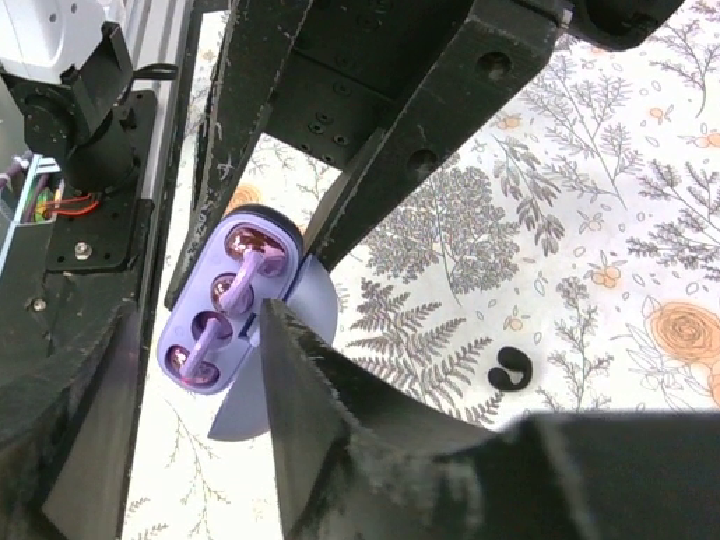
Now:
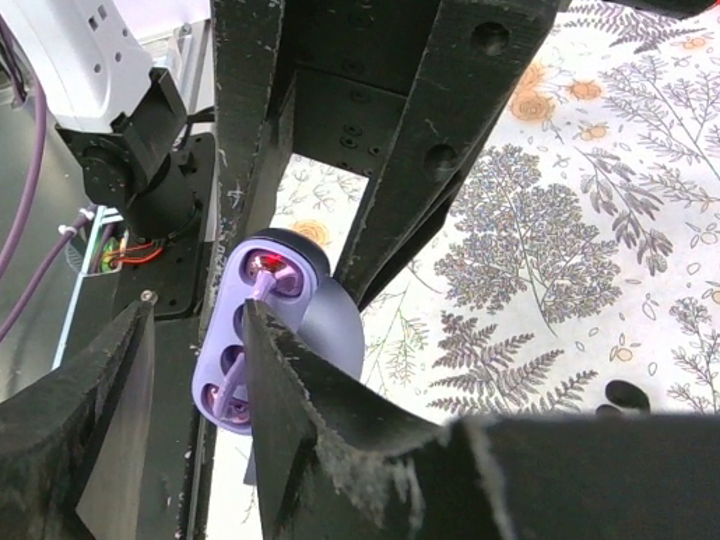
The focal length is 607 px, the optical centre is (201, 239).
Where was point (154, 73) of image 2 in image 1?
[106, 27]
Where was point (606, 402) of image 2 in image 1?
[497, 365]
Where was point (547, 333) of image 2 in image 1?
[452, 303]
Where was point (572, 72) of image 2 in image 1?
hidden
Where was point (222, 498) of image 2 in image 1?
[147, 442]
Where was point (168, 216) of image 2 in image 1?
[106, 170]
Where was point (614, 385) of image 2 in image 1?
[505, 351]
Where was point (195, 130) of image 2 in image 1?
[135, 86]
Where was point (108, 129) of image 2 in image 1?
[57, 80]
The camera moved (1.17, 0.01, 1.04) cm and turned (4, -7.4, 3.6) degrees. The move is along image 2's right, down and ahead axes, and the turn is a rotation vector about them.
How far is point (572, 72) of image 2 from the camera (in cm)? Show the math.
Match in image 1: hidden, so can't triangulate
Depth ≈ 47.1 cm
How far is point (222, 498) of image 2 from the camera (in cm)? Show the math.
Match in image 1: (147, 442)
Lens distortion: small
With the camera's turn undone = (147, 442) rotated by (-4, 7.4, -3.6) degrees = (240, 491)
Shift in x = 240 - 222 = 18 px
Pixels from centre = 240 - 201 = 39 px
Depth = (focal length · move right - pixels from centre · move ahead) / shift = (607 · 1.17 - 39 · 1.04) / 18 = (710.19 - 40.56) / 18 = 669.63 / 18 = 37.2 cm
